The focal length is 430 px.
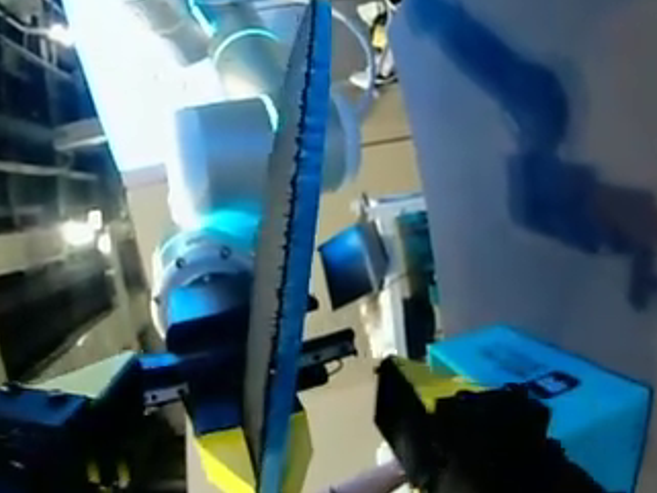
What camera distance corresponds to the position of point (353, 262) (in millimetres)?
2008

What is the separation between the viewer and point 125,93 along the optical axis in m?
1.689

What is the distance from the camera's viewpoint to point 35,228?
4.006 meters

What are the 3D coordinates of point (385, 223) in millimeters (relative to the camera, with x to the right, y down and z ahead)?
(231, -87, 1737)

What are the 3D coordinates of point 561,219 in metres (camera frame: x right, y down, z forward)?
(0.295, -0.025, 0.488)

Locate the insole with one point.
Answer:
(287,228)

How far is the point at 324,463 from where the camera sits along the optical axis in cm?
236.6

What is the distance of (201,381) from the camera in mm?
213

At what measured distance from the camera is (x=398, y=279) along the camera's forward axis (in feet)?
5.791

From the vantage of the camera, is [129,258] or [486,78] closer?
[486,78]

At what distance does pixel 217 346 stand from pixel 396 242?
5.136ft

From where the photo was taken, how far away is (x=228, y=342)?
0.223 meters

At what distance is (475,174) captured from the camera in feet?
2.313

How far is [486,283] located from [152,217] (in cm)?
200.0

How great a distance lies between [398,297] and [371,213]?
36.3cm

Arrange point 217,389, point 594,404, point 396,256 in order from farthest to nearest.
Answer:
point 396,256
point 594,404
point 217,389

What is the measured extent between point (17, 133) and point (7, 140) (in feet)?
0.648

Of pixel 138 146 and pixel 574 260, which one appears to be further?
pixel 138 146
